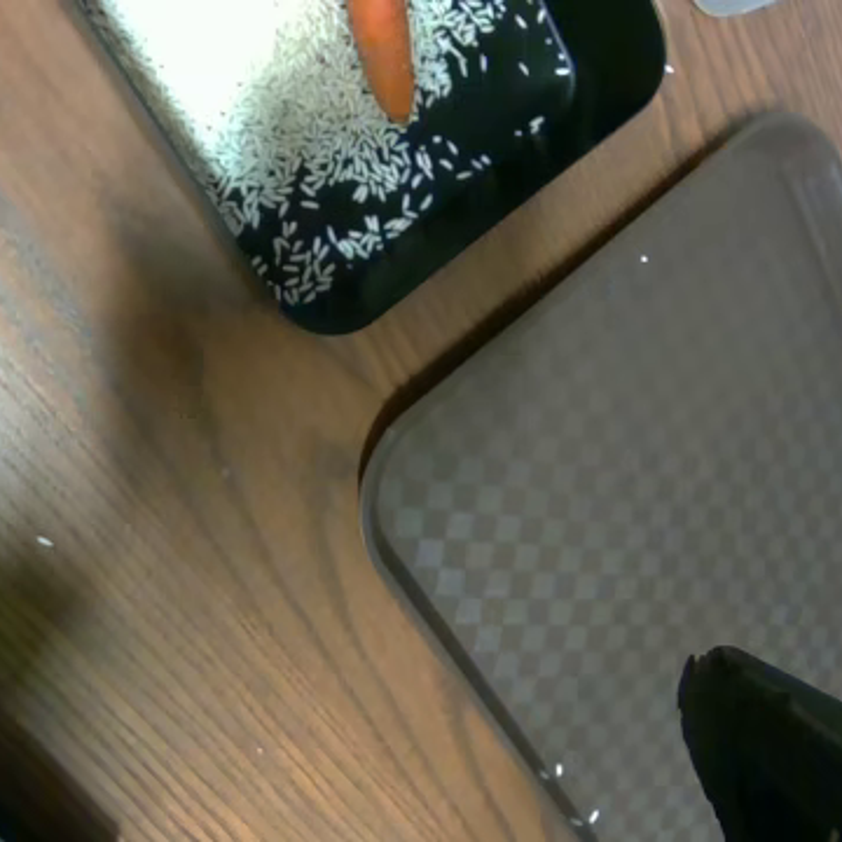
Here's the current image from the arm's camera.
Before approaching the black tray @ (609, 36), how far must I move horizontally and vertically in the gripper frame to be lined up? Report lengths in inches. right: 4.5 in, then up: 3.1 in
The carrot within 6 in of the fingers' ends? nope
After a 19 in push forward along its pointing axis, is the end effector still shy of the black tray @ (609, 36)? nope
